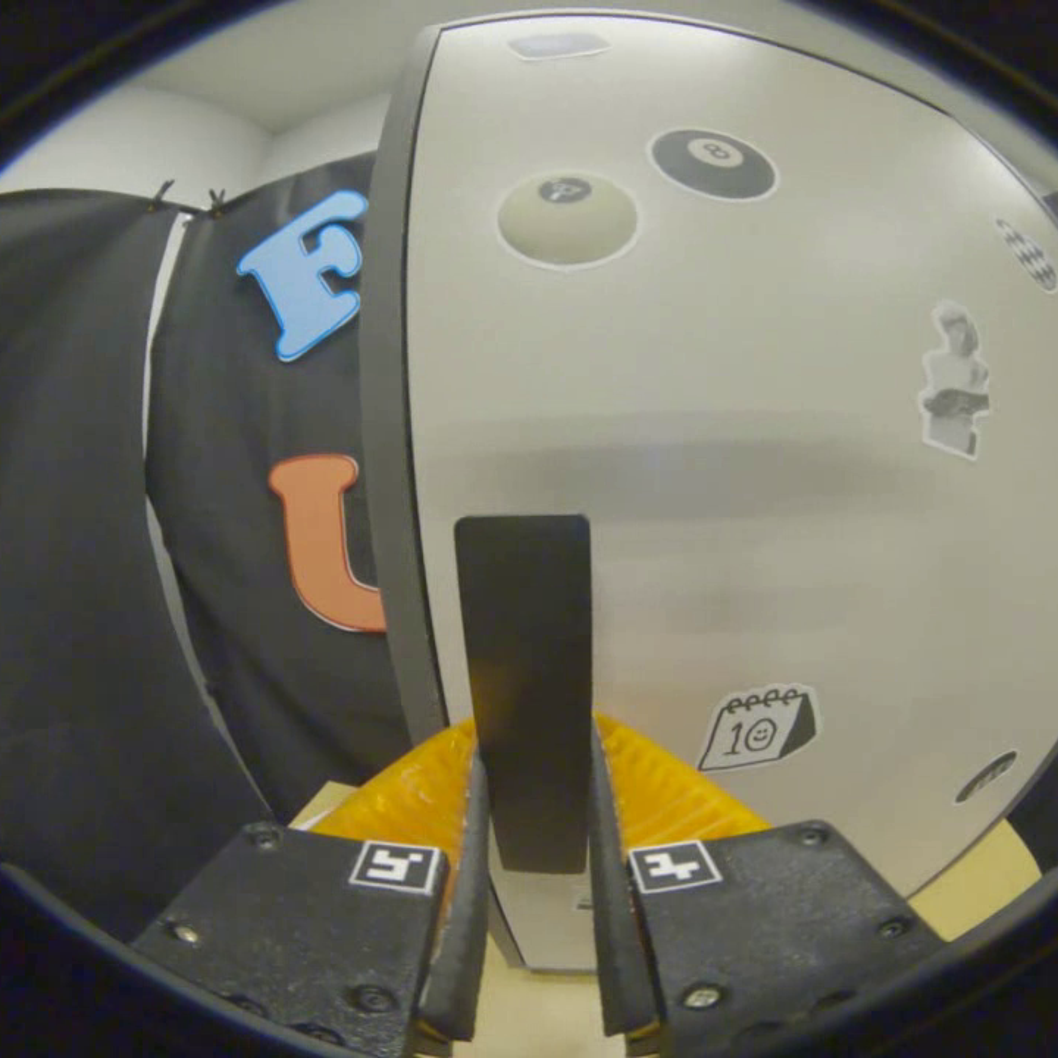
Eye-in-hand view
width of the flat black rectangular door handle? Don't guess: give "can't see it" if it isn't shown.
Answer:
Somewhere near 2.9 centimeters.
